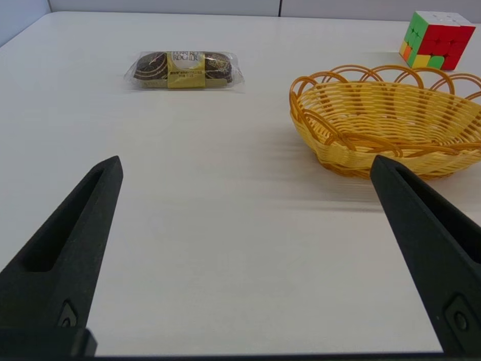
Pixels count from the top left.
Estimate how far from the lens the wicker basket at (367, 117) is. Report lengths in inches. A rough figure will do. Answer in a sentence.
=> The camera is separated from the wicker basket at (367, 117) by 12 inches.
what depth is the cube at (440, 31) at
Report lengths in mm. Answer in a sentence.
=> Along the camera's viewing axis, the cube at (440, 31) is 395 millimeters out.
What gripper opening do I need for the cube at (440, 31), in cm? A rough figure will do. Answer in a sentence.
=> To grasp the cube at (440, 31), the gripper must open about 7 centimeters.
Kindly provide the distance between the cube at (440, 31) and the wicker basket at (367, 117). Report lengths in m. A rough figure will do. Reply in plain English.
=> Straight-line distance, the cube at (440, 31) to the wicker basket at (367, 117): 0.20 meters.
